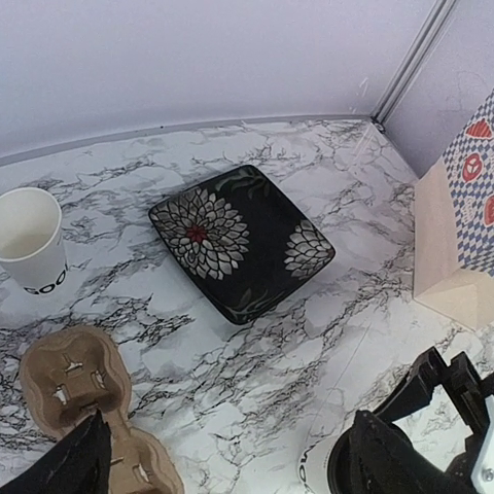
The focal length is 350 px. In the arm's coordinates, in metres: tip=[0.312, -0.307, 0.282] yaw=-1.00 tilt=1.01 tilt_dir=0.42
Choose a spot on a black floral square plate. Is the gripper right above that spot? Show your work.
Black floral square plate: pixel (246, 246)
Going straight down, the gripper lands at: (170, 443)
Error right in the image: about 0.087 m
Error up in the image: about 0.246 m
Image right, in the arm's axes = (cos(yaw), sin(yaw)) = (cos(-1.00), sin(-1.00)) = (0.540, -0.841)
Image up, in the arm's axes = (-sin(yaw), cos(yaw)) = (0.841, 0.540)
Move = error right * image right + error up * image up = 0.087 * (0.540, -0.841) + 0.246 * (0.841, 0.540) = (0.254, 0.060) m
Target = tip + move = (0.312, -0.307) + (0.254, 0.060) = (0.566, -0.247) m
Distance to move = sqrt(0.254^2 + 0.060^2) = 0.261 m
Lined up (within 0.02 m)? 0.261 >= 0.02, so no
